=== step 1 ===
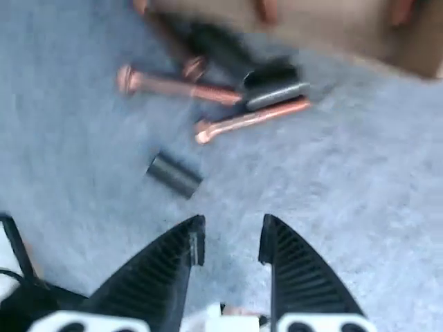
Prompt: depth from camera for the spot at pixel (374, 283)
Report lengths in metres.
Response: 0.245

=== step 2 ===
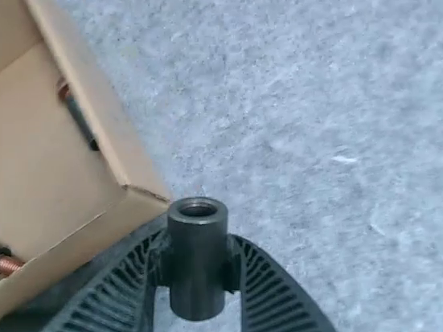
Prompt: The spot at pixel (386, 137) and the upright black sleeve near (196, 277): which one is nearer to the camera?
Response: upright black sleeve near (196, 277)

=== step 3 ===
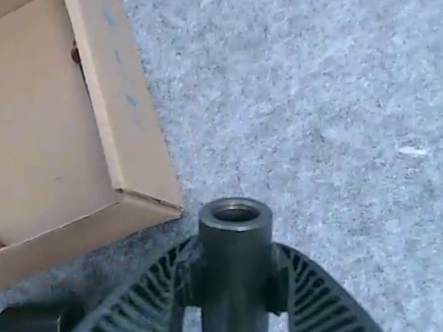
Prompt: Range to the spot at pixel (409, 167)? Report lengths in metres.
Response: 0.176

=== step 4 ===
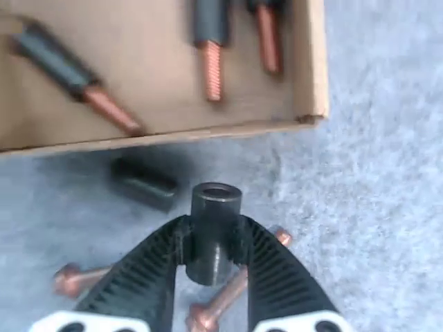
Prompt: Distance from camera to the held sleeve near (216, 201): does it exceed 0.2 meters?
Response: no

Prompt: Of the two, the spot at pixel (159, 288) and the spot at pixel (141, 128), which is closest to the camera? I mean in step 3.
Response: spot at pixel (159, 288)

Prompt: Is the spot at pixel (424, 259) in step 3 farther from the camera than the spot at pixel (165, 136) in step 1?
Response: no

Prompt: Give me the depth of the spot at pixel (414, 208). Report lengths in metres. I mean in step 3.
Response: 0.172

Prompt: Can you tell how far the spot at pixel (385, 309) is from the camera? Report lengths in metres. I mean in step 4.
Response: 0.162

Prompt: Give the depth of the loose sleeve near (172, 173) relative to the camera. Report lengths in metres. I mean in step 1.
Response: 0.202

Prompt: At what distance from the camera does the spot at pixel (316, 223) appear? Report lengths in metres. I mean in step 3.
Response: 0.184

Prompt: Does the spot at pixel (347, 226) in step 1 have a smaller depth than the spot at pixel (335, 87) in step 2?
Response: no

